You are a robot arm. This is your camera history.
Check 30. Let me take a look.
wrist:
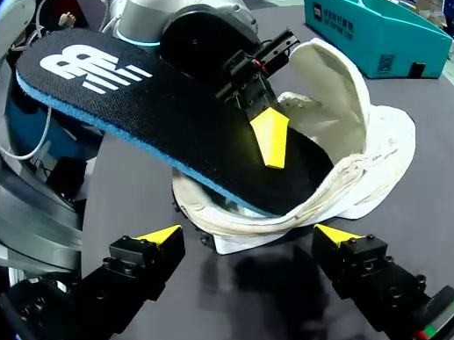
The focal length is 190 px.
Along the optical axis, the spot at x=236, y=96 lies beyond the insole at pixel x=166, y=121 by seven centimetres.
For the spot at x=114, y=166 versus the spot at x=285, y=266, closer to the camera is the spot at x=285, y=266.
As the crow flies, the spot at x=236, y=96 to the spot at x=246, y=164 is eight centimetres.
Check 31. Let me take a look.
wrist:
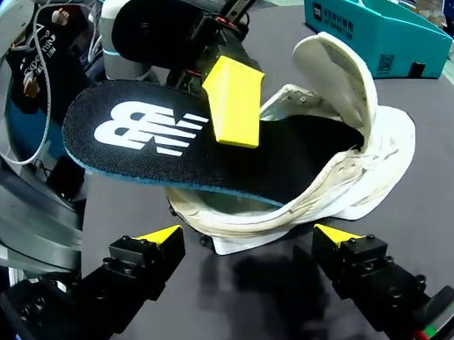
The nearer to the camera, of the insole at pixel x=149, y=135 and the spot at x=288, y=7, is the insole at pixel x=149, y=135.
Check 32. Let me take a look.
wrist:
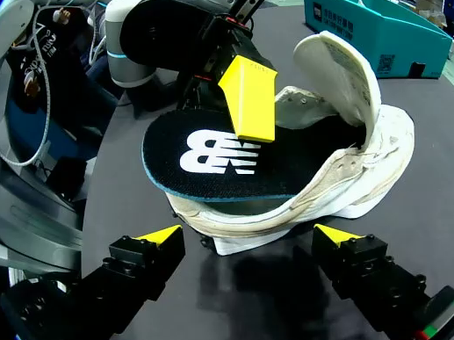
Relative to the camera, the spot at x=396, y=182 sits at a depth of sixteen centimetres.
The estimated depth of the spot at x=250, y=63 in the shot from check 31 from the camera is eight centimetres.
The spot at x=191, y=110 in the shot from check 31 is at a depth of nine centimetres.
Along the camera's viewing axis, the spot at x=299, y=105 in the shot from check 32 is fourteen centimetres out.
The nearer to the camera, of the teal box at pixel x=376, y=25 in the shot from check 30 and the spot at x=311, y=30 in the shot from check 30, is the teal box at pixel x=376, y=25 in the shot from check 30.
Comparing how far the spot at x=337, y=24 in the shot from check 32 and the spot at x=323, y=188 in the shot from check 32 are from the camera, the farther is the spot at x=337, y=24 in the shot from check 32.
